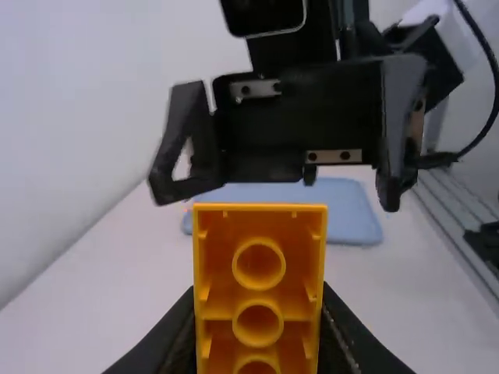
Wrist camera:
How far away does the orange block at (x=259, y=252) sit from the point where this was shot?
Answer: approximately 3 inches
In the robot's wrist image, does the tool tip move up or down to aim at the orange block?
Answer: up
